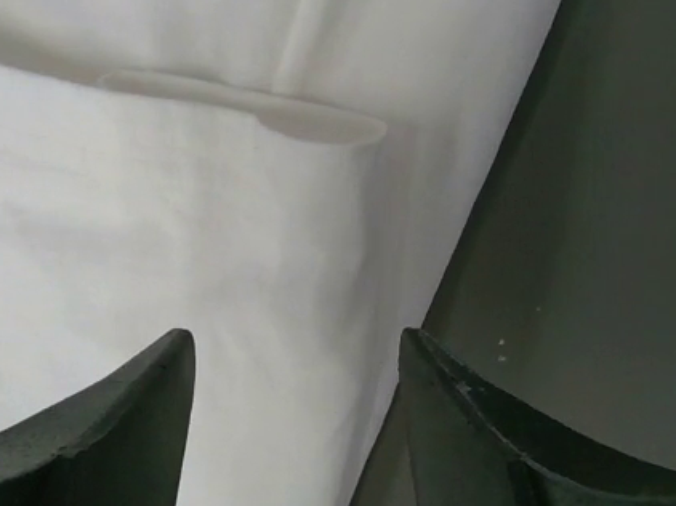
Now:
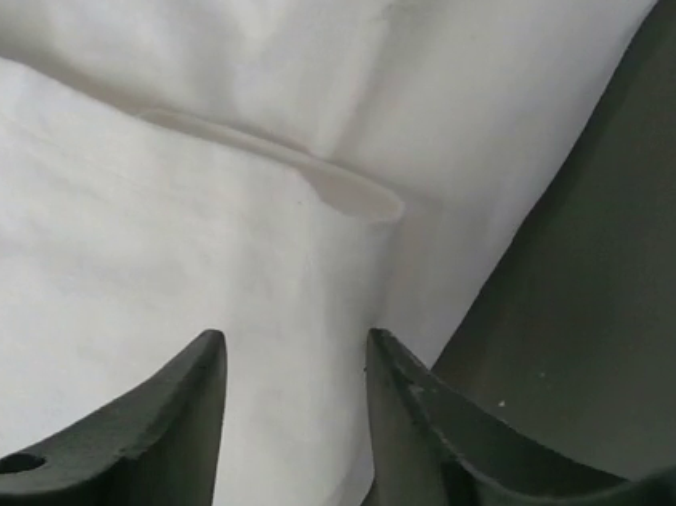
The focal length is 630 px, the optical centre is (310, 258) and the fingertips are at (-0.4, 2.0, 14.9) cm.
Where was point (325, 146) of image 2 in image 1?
[291, 82]
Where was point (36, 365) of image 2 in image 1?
[30, 345]
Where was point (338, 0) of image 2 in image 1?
out of view
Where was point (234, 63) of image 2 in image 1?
[195, 11]
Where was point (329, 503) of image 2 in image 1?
[341, 434]
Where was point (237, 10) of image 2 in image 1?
out of view
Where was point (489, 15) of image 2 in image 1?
out of view
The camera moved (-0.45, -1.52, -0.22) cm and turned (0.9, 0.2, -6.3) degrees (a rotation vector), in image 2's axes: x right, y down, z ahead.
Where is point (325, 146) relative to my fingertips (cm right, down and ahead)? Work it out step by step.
Match in image 1: (291, 82)
Lens distortion: small
With the camera's turn undone = (291, 82) rotated by (-0.9, -0.2, 6.3) degrees = (308, 91)
Shift in y = 91 - 146 = -55 px
Pixels from centre = 91 - 258 = -167 px
Depth = (focal length * move down - pixels from centre * move ahead) / shift = (630 * (-1.52) - (-167) * (-0.22)) / (-55) = (-957.6 - 36.74) / (-55) = -994.34 / (-55) = 18.1 cm
Right of the camera = (x - centre x) * depth / focal length = (325 - 310) * 18.1 / 630 = 0.4 cm
Down from the camera = (y - centre y) * depth / focal length = (146 - 258) * 18.1 / 630 = -3.2 cm
Offset = (right, down, depth) - fingertips = (0.4, -3.2, 18.1) - (-0.4, 2.0, 14.9) = (0.8, -5.2, 3.2) cm
Is that point where the fingertips would close? no
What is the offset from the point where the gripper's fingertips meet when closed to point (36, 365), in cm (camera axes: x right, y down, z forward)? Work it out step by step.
Match in image 1: (30, 345)
Lens distortion: small
With the camera's turn undone = (30, 345) rotated by (-0.9, -0.2, 6.3) degrees = (18, 324)
Shift in y = 324 - 365 = -41 px
Pixels from centre = 324 - 258 = 66 px
Depth = (focal length * move down - pixels from centre * move ahead) / shift = (630 * (-1.52) - 66 * (-0.22)) / (-41) = (-957.6 - (-14.52)) / (-41) = -943.08 / (-41) = 23.0 cm
Right of the camera = (x - centre x) * depth / focal length = (36 - 310) * 23.0 / 630 = -10.0 cm
Down from the camera = (y - centre y) * depth / focal length = (365 - 258) * 23.0 / 630 = 3.9 cm
Offset = (right, down, depth) - fingertips = (-10.0, 3.9, 23.0) - (-0.4, 2.0, 14.9) = (-9.6, 1.9, 8.1) cm
Is that point where the fingertips would close? no
